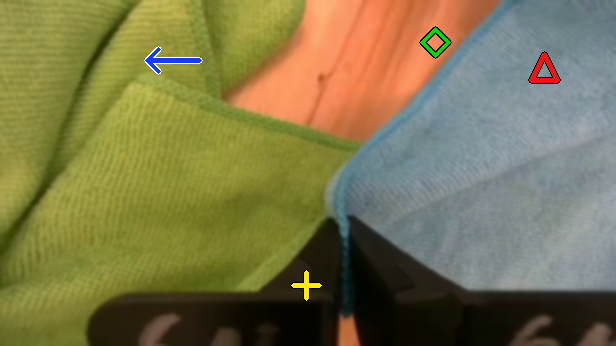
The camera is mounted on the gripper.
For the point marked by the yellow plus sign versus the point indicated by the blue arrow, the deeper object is the point indicated by the blue arrow.
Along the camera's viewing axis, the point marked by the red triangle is 15.1 centimeters out.
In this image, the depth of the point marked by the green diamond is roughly 15.4 centimeters.
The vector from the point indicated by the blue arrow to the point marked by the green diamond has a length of 13.1 centimeters.
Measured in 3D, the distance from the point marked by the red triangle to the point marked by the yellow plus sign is 16.4 centimeters.
